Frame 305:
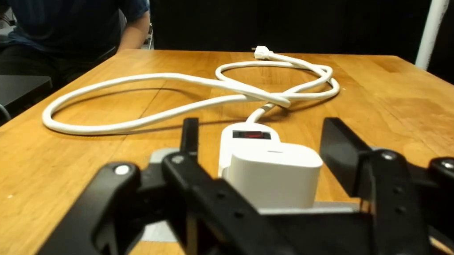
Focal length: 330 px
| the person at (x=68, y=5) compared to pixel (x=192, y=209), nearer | pixel (x=192, y=209) |
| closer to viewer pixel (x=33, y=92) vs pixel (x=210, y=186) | pixel (x=210, y=186) |
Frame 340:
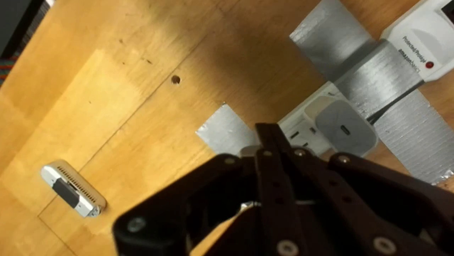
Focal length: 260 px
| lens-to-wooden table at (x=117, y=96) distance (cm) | 29.5 |
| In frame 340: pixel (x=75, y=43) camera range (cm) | 29.2 |
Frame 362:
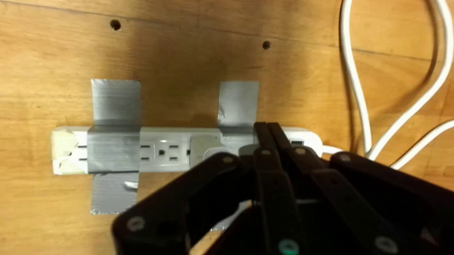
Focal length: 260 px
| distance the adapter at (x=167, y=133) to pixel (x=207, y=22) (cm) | 12.8 |
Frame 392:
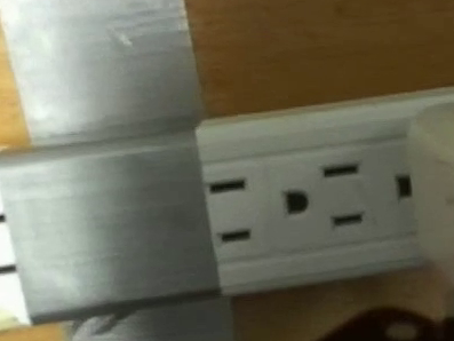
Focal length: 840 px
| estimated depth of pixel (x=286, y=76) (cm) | 23.7 |
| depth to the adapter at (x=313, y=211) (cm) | 21.6 |
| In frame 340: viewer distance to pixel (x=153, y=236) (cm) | 8.3 |
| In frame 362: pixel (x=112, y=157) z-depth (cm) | 26.2 |
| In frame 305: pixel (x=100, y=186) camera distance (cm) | 10.1 |
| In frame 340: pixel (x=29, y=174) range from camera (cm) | 36.2 |
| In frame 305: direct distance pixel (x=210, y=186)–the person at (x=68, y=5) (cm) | 98.8 |
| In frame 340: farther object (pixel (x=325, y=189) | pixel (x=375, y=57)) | pixel (x=375, y=57) |
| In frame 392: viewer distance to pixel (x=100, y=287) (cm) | 22.4 |
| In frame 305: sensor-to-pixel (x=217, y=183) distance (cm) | 9.8 |
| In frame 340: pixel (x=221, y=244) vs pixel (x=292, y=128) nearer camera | pixel (x=221, y=244) |
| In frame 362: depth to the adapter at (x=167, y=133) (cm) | 27.0 |
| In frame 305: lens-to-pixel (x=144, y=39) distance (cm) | 97.4 |
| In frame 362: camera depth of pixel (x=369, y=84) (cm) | 34.5 |
